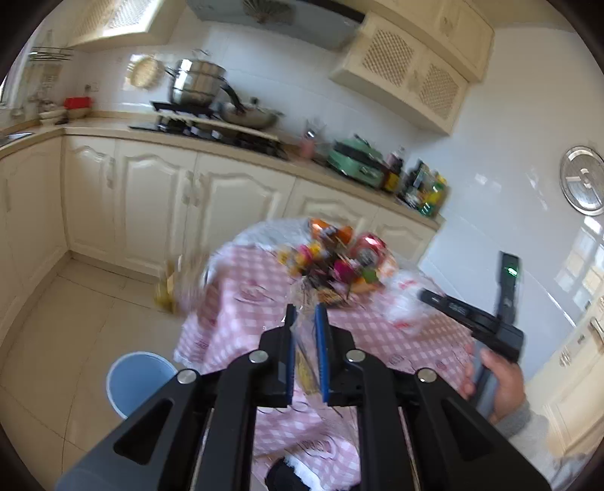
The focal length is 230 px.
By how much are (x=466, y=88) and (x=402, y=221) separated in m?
1.055

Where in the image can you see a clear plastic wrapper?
(304, 355)

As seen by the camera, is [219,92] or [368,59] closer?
[368,59]

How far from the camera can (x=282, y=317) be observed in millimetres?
290

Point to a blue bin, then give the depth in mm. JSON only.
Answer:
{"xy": [138, 378], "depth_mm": 542}

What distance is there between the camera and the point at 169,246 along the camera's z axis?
0.961 metres

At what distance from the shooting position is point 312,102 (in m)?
1.202

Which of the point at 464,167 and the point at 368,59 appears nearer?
the point at 368,59

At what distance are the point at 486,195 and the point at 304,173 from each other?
2.905ft

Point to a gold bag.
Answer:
[177,283]

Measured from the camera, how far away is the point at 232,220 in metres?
0.947

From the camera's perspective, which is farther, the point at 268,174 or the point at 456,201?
the point at 456,201

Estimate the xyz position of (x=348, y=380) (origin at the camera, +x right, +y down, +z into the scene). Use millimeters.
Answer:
(15, 43, 69)

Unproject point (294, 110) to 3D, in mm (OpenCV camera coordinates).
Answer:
(-56, -855, 1214)

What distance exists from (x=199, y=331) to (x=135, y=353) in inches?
14.95

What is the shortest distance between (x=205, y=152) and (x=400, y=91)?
1027 mm

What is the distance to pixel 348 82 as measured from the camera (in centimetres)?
106.0

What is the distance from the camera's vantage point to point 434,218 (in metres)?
1.160

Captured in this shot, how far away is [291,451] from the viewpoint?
0.290 meters

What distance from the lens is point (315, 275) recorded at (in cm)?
38.8

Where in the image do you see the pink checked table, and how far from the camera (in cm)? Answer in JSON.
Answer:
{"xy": [242, 302], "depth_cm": 29.1}
